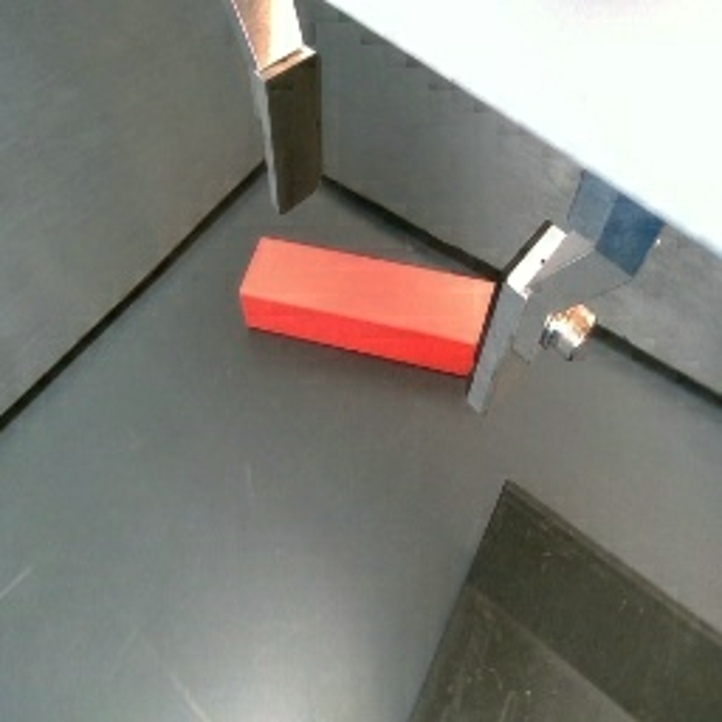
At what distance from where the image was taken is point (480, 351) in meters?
0.13

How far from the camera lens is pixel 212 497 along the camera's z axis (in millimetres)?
232

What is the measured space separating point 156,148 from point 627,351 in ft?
1.06

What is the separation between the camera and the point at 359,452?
9.55 inches

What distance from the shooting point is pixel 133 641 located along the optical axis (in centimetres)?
20.1

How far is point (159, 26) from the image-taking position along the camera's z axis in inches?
11.96

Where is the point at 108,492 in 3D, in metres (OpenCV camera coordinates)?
(-0.131, 0.052, 0.235)

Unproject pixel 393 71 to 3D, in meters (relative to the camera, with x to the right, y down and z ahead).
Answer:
(0.029, -0.157, 0.315)

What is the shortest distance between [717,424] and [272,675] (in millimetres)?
257

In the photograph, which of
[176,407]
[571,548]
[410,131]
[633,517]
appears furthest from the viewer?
[410,131]

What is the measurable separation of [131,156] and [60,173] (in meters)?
0.04

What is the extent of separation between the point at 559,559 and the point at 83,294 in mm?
288

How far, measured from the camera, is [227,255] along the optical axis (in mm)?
316

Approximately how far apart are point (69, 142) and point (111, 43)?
0.06 meters

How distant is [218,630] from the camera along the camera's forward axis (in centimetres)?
20.2

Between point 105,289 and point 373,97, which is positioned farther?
point 373,97

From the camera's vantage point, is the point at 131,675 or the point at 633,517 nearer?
the point at 131,675

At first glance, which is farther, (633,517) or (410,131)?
(410,131)

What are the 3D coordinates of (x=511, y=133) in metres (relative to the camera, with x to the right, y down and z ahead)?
(0.103, -0.112, 0.284)

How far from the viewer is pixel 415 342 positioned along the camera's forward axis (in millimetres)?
253

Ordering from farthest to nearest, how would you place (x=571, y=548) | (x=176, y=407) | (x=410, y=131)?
(x=410, y=131)
(x=176, y=407)
(x=571, y=548)

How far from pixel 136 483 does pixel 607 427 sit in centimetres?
26.1

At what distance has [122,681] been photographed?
0.19 meters
